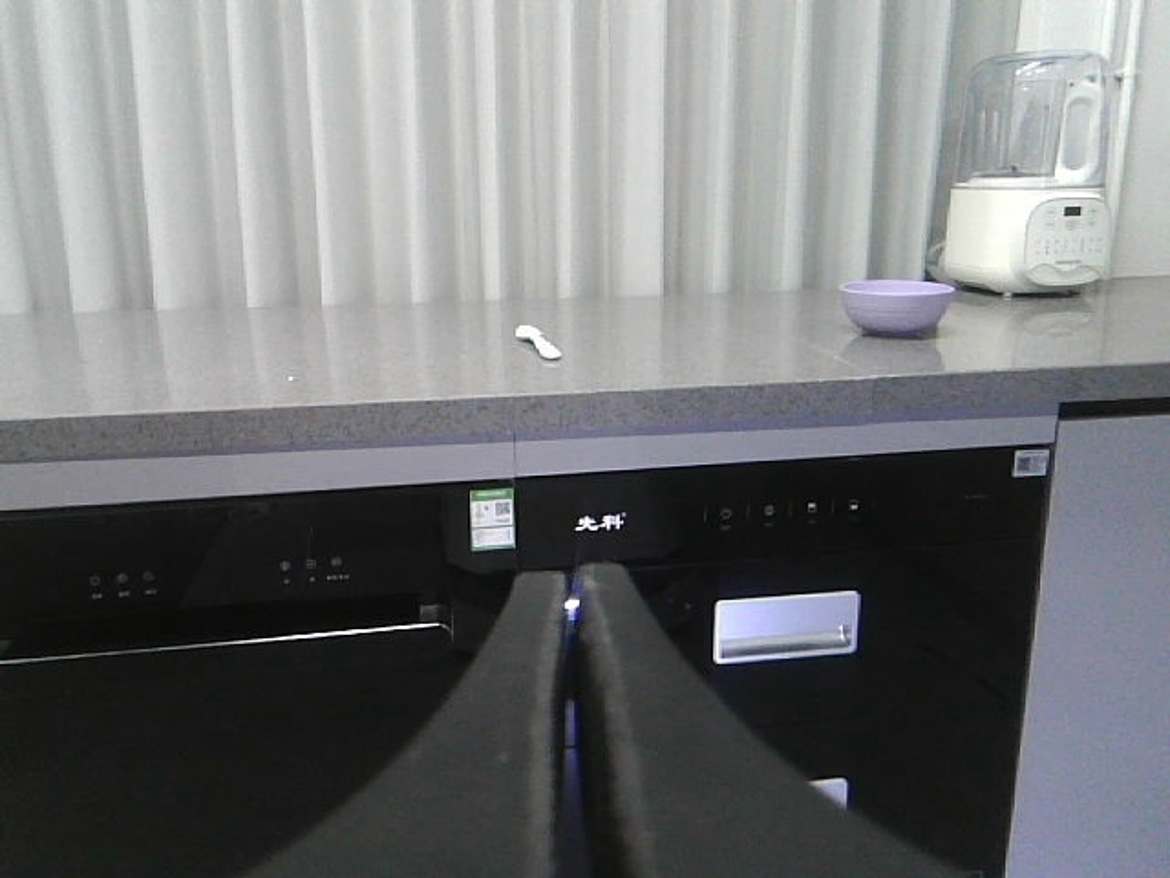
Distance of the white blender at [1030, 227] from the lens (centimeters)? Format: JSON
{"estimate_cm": 135.3}
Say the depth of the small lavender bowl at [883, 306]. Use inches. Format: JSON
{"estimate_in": 42.7}
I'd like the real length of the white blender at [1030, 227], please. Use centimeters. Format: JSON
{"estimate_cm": 36.0}
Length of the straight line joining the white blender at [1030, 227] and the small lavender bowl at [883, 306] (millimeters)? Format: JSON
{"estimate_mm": 433}
